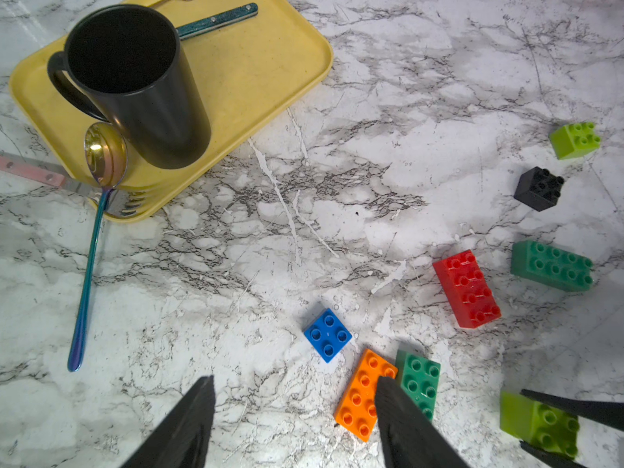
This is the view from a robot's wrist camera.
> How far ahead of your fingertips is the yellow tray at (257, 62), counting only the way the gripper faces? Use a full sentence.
For the fingertips to be even with the yellow tray at (257, 62), the arm must advance 11.5 inches.
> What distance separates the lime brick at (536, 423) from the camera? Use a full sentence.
The scene depth at the lime brick at (536, 423) is 7.7 inches.
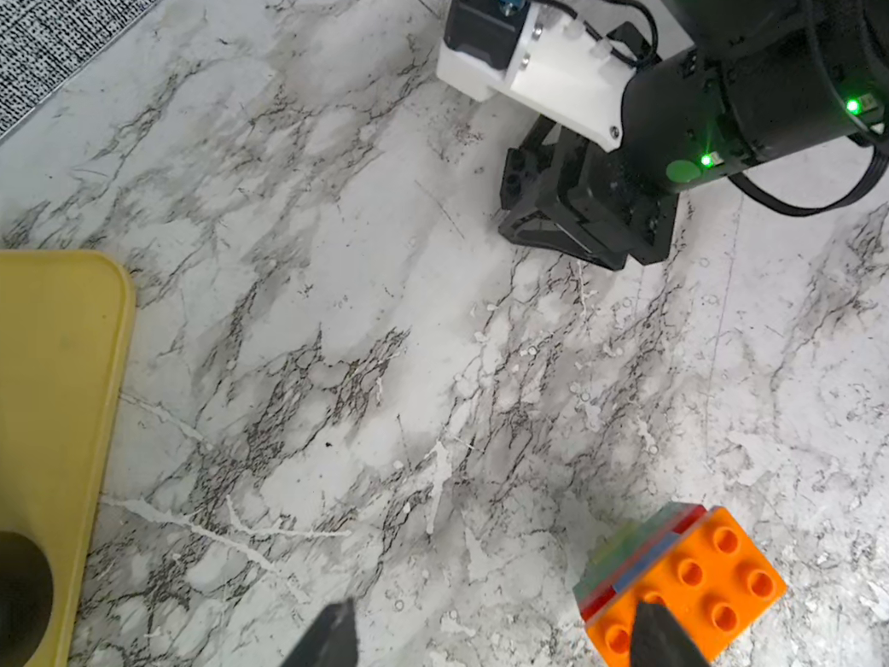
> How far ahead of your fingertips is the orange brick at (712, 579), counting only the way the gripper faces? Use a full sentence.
For the fingertips to be even with the orange brick at (712, 579), the arm must advance 2.8 inches.
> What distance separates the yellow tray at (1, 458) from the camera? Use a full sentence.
The scene depth at the yellow tray at (1, 458) is 13.2 inches.
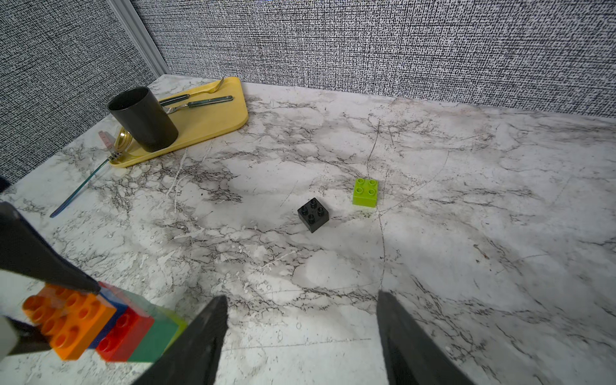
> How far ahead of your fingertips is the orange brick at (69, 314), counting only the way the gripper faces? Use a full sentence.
For the fingertips to be even with the orange brick at (69, 314), the arm must advance 1.0 inches.
